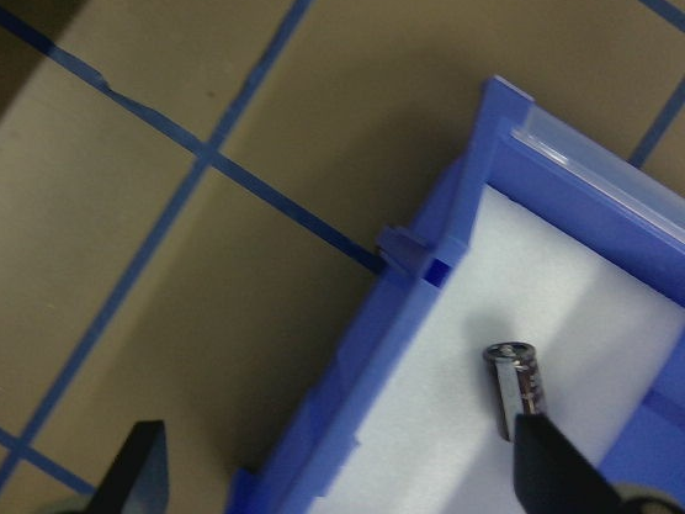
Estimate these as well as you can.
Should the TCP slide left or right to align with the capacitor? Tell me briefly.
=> Right, as far as I can tell.
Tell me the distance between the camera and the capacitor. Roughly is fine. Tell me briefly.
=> That's 36 centimetres.
